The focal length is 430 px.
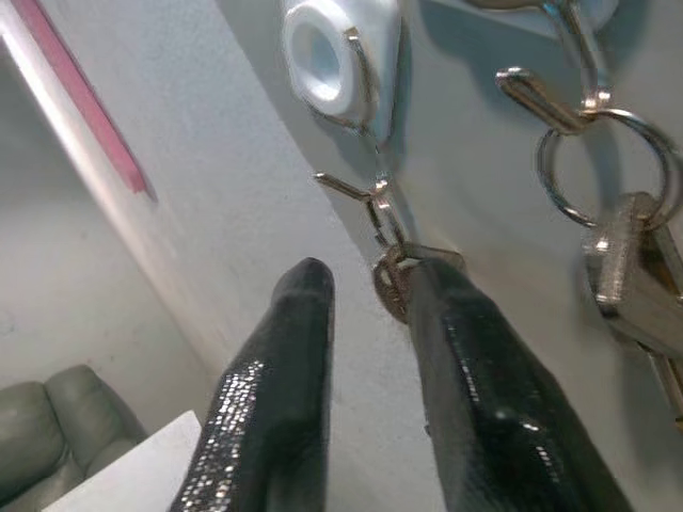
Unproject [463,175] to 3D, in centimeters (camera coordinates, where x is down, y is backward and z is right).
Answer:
(-1.7, -9.9, 2.8)

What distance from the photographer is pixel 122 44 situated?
11.75 inches

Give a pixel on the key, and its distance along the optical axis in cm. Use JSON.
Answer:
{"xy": [386, 290], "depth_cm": 14.4}

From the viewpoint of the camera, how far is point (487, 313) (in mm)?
80

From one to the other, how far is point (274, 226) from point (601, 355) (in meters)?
0.177

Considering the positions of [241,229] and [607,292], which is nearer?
[607,292]

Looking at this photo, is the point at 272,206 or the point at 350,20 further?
the point at 272,206

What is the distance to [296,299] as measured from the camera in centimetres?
8.0

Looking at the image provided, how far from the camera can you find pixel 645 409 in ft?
0.285

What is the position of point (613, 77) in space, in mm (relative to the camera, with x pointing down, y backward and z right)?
(-25, -63, 40)

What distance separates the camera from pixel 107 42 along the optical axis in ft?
1.071

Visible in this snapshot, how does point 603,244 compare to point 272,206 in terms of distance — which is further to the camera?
point 272,206

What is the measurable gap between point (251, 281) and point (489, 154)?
0.953 ft

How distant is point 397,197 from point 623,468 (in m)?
0.085

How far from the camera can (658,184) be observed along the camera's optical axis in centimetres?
6.5

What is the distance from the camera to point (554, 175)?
7.8 cm

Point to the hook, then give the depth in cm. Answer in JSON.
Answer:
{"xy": [342, 48], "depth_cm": 10.3}

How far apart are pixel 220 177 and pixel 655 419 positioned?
25.1 cm

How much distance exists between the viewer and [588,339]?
3.56 inches
